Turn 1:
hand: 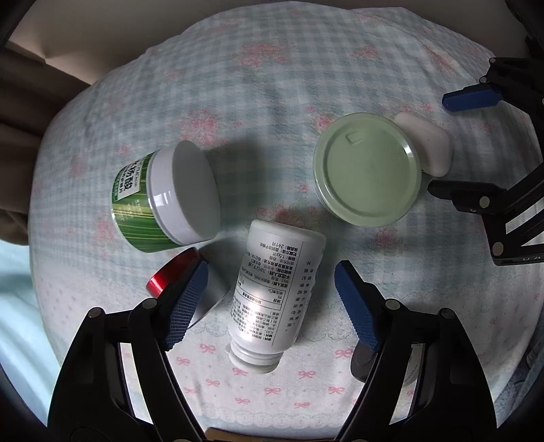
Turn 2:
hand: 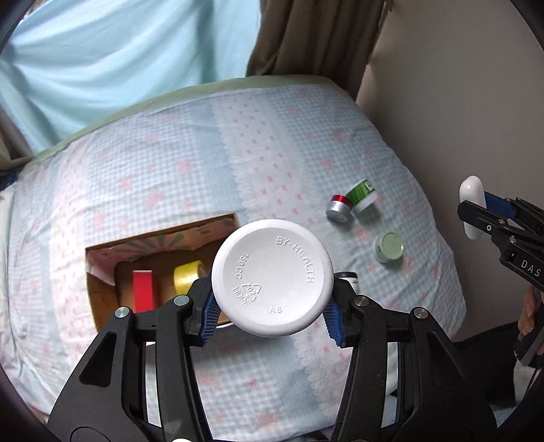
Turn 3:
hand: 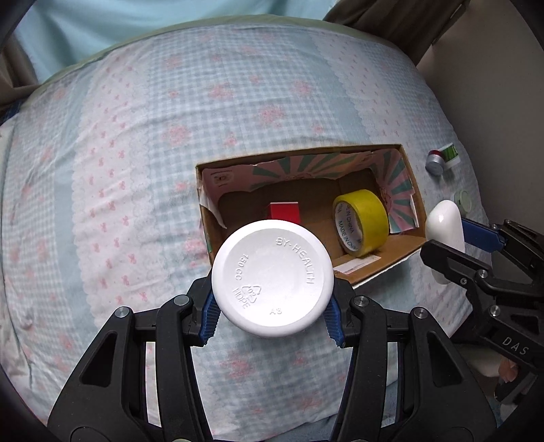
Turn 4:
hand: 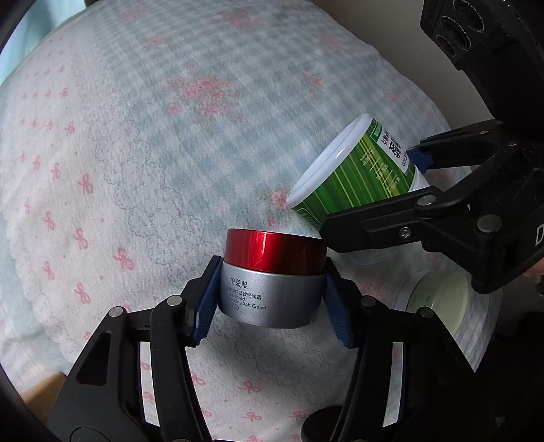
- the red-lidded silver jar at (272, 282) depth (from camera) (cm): 8.0
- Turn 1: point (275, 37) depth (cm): 16.4
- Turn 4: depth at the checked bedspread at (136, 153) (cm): 11.5
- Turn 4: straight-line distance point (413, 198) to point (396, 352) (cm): 16.7
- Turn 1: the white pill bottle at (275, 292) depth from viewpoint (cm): 10.8
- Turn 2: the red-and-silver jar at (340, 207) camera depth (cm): 43.0
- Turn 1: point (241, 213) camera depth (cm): 15.8
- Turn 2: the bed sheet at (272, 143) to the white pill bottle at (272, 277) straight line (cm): 49.6
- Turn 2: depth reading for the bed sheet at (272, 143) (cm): 53.5
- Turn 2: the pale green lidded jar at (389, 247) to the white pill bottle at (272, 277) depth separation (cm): 32.8
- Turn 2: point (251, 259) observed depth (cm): 8.3
